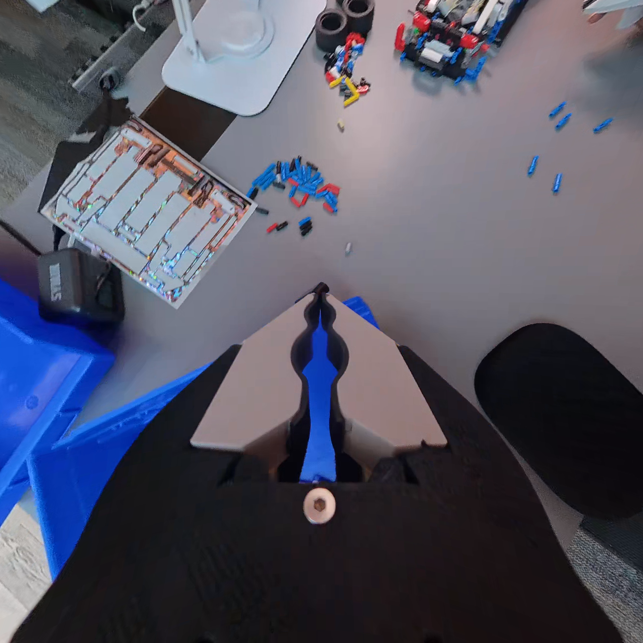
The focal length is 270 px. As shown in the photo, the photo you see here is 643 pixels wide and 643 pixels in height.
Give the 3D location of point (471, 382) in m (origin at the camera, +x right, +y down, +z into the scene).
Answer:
(0.162, 0.066, 0.292)

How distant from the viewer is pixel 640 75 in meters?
0.339

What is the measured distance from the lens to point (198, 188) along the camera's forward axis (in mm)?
336

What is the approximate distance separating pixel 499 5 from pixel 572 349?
0.415m

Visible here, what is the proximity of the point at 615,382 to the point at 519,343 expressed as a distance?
93 millimetres

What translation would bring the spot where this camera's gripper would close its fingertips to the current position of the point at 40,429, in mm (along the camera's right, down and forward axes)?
(-268, 117, 105)

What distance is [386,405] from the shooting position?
0.074 m

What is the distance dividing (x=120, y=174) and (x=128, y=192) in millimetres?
24

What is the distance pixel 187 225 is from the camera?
33.1 centimetres

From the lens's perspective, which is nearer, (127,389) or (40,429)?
(40,429)

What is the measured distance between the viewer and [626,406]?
0.263 meters

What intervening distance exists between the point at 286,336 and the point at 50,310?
307 millimetres

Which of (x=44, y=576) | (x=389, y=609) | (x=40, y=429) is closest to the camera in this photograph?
(x=389, y=609)

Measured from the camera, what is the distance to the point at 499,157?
0.333 metres

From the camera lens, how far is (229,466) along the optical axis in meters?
0.060

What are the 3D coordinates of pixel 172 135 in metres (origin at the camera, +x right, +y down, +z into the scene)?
(-0.202, -0.252, 0.366)

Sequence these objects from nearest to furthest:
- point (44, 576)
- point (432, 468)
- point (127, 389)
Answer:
point (432, 468)
point (127, 389)
point (44, 576)

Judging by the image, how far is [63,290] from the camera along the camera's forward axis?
271 mm

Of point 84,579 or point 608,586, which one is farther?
point 608,586

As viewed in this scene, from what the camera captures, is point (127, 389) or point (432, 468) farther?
point (127, 389)

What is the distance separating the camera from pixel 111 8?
4.141 feet

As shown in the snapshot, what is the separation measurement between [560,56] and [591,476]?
1.652ft

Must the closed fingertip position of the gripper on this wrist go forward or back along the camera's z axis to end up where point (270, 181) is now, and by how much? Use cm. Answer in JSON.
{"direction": "forward", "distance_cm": 19.0}

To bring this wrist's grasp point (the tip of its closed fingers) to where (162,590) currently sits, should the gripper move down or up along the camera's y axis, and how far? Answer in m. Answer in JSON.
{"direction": "down", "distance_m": 0.055}

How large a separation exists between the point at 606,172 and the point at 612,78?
0.134 meters

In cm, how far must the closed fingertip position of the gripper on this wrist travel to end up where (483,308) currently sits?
23.7

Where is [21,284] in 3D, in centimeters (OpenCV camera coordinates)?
(-37.8, -4.7, 34.0)
